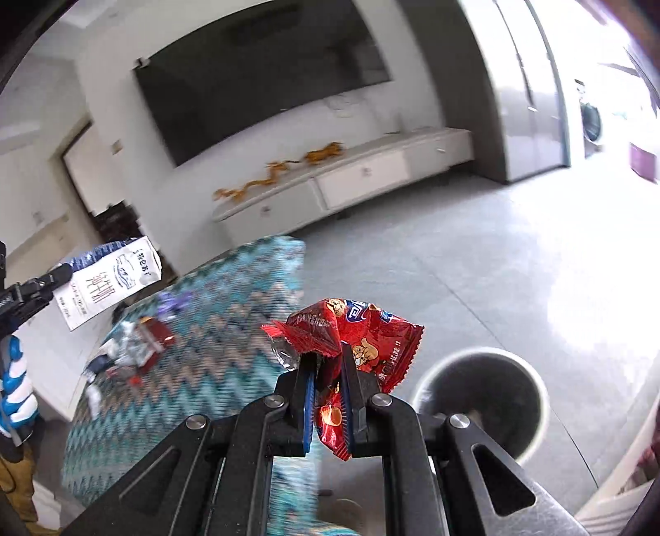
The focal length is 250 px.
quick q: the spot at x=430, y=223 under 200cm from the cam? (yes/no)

Yes.

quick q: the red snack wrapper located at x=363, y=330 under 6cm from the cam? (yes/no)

No.

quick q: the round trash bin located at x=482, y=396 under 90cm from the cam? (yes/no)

Yes.

